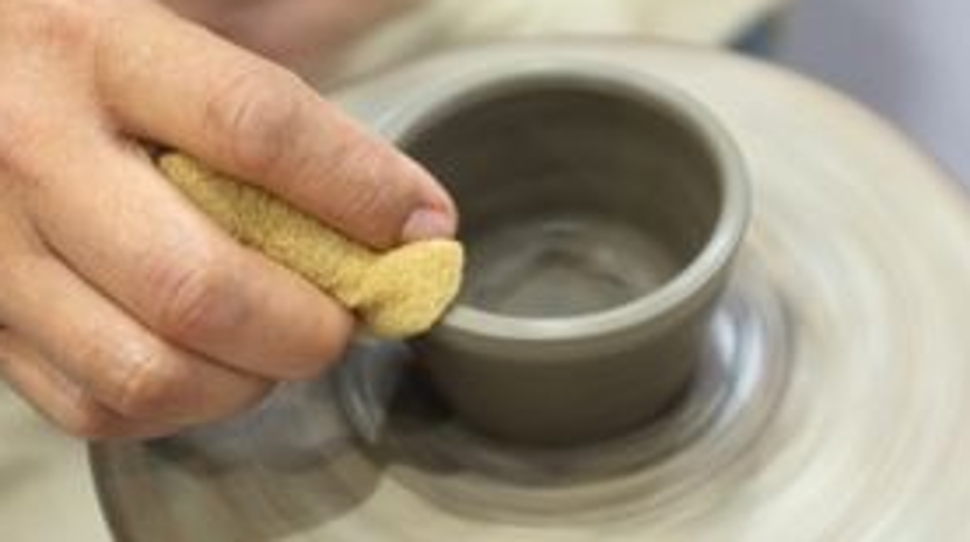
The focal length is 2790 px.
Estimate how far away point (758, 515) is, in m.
0.73
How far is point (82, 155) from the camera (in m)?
0.67
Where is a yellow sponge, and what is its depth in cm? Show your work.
Position in the image: (327, 253)
Endpoints: (159, 169), (446, 309)
Size in the image = sqrt((446 - 159)**2 + (309 - 169)**2) = 319 px
True size ~ 7.8 cm
Depth = focal length * true size / size in the image = 2790 * 7.8 / 319 = 68.2 cm
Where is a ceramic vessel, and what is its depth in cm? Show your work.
Position in the image: (576, 246)
Endpoints: (569, 442), (583, 68)
Size in the image = sqrt((583 - 569)**2 + (442 - 68)**2) = 374 px
True size ~ 10.5 cm
Depth = focal length * true size / size in the image = 2790 * 10.5 / 374 = 78.3 cm
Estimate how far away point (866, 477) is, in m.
0.73
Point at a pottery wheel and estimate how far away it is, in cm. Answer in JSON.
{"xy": [642, 533], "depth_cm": 73.0}
